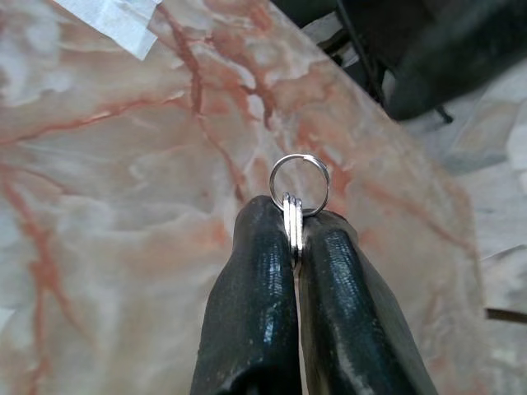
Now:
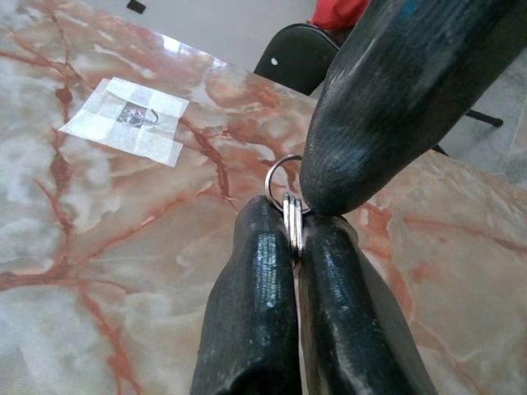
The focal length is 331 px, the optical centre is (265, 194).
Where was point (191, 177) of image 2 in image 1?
[161, 79]
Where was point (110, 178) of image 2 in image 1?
[59, 49]
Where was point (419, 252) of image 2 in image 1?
[367, 218]
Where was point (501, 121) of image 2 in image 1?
[451, 119]
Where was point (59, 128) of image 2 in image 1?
out of view
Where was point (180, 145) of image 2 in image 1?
[154, 37]
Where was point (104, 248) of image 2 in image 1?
[40, 133]
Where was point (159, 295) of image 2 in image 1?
[102, 204]
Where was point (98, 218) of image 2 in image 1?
[36, 94]
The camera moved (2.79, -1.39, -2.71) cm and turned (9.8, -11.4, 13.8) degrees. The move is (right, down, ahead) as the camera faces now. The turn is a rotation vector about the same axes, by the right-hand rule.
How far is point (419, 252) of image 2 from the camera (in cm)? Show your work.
In image 1: (367, 218)
Lens distortion: small
Without the rotation = (367, 218) rotated by (-9.8, 11.4, -13.8) degrees = (458, 244)
Shift in x = 458 - 419 = 39 px
Pixels from centre = 458 - 265 = 193 px
Depth = (focal length · move right - pixels from centre · move ahead) / shift = (331 · 2.79 - 193 · (-2.71)) / 39 = (923.49 - (-523.03)) / 39 = 1446.52 / 39 = 37.1 cm
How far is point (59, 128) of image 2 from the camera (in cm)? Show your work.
In image 1: out of view, so can't triangulate
Estimated depth ≈ 30.5 cm
